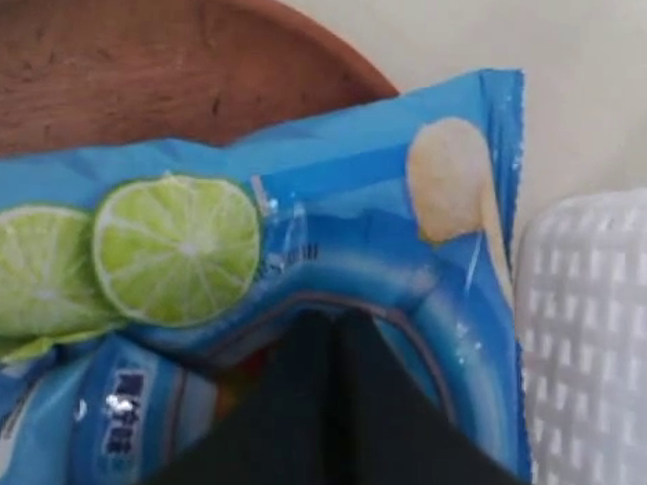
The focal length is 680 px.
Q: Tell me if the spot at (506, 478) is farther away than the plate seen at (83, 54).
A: No
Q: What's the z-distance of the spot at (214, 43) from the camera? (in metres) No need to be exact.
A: Looking through the camera, the spot at (214, 43) is about 0.14 m away.
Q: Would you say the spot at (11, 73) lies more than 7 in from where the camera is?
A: No
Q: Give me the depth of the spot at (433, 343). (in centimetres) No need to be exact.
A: The estimated depth of the spot at (433, 343) from the camera is 12 cm.
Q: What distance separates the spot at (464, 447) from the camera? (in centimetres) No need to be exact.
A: Relative to the camera, the spot at (464, 447) sits at a depth of 8 cm.
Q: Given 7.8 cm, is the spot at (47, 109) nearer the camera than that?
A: No
